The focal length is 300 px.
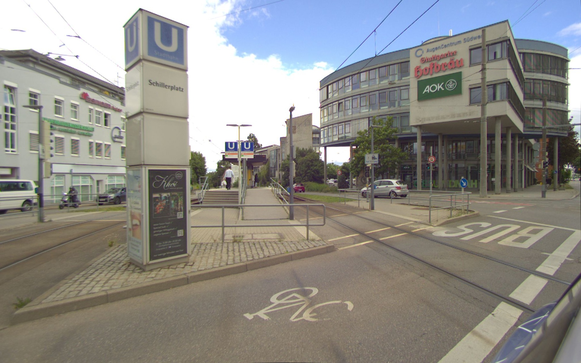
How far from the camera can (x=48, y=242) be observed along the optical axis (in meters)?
7.08

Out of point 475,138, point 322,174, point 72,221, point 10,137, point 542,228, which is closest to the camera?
point 542,228

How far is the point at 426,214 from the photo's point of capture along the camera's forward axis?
12.3m

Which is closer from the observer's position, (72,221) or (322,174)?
(72,221)

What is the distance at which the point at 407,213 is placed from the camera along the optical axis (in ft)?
41.7

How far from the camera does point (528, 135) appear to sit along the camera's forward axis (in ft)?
137

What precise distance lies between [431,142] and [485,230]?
3998cm

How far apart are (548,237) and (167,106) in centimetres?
923

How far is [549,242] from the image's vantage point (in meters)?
6.89

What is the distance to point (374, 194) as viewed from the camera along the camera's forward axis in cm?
2638

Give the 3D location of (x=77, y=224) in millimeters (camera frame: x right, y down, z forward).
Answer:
(-6991, 1492, 10051)

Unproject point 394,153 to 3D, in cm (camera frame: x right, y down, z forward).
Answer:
(1234, -274, 3427)

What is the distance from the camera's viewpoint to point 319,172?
59.3m

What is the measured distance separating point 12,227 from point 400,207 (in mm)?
15843

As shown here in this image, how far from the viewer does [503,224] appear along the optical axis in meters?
9.84

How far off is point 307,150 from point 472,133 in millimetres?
34687

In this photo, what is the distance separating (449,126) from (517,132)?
11.9 meters

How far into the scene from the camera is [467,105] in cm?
2769

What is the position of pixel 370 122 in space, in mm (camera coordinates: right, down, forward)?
(11898, -7613, 42798)

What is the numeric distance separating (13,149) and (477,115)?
38482 millimetres

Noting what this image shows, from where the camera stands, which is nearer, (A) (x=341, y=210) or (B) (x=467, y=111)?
(A) (x=341, y=210)

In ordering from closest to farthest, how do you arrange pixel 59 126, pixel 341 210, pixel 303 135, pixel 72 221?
pixel 72 221 < pixel 341 210 < pixel 59 126 < pixel 303 135

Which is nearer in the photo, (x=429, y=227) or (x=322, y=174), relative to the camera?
(x=429, y=227)
